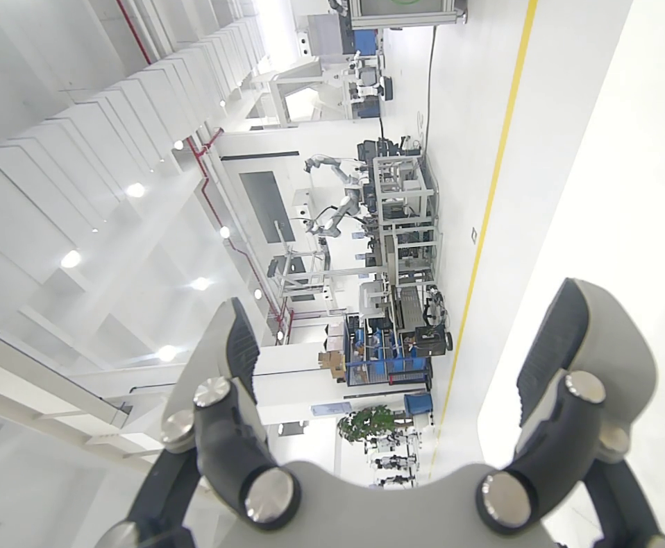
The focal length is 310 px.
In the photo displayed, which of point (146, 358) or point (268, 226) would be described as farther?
point (268, 226)

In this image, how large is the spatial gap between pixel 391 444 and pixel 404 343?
12.779 ft

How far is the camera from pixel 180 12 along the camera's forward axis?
25.414 feet

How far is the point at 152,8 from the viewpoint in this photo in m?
7.069

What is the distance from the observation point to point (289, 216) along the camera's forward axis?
9545 mm

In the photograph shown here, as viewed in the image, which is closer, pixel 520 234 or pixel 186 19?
pixel 520 234

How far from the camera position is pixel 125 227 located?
7.626m

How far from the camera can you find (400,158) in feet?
15.488

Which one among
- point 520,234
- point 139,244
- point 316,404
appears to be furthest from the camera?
point 139,244

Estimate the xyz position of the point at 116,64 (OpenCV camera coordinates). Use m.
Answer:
(-3.982, -4.004, 6.910)

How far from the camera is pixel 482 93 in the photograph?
2.198 meters

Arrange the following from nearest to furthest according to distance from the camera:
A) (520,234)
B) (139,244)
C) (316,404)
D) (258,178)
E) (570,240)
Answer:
(570,240) < (520,234) < (316,404) < (139,244) < (258,178)

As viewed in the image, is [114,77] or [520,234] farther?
[114,77]

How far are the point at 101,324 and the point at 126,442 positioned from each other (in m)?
2.523

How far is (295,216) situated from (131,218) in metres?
3.734

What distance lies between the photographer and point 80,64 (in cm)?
633.6

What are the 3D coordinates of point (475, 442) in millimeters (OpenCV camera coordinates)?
(1587, 1879, 3141)

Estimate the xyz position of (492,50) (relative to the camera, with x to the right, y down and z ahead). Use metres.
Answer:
(1.097, -1.525, 1.953)

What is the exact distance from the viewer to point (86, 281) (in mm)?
7090

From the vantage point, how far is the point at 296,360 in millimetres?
7094

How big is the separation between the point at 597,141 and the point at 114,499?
32.202 feet

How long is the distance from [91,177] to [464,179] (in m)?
5.813

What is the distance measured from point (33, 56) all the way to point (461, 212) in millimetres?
6907
